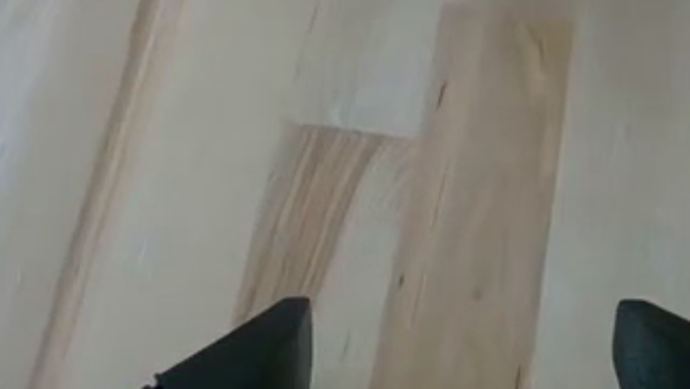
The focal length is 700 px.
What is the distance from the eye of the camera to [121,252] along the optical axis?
0.220 metres

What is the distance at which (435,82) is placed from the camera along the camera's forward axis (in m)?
0.221

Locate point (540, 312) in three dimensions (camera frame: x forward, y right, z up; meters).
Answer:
(0.195, 0.056, -0.034)

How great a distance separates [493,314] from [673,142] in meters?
0.076

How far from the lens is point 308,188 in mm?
217

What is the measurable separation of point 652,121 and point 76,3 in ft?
0.649

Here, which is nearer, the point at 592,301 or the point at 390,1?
the point at 592,301

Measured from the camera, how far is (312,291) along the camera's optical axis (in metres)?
0.207

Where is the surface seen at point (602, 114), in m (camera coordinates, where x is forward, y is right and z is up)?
(0.210, 0.080, 0.025)

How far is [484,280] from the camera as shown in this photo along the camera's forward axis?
7.88 inches

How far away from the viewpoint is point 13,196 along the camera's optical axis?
0.760 ft

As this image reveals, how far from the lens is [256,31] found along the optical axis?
23.7cm

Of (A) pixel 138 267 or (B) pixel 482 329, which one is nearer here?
(B) pixel 482 329

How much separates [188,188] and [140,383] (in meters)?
0.060

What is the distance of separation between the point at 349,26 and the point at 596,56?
3.18 inches

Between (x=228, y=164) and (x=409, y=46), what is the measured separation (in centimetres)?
6.9

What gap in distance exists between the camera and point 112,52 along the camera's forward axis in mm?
243

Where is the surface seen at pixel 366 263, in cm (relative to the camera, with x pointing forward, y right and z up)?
(20.7, 0.7, -2.0)

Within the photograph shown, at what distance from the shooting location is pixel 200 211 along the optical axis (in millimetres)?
220

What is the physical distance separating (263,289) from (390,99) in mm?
71

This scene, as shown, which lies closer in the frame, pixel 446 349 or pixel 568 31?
pixel 446 349
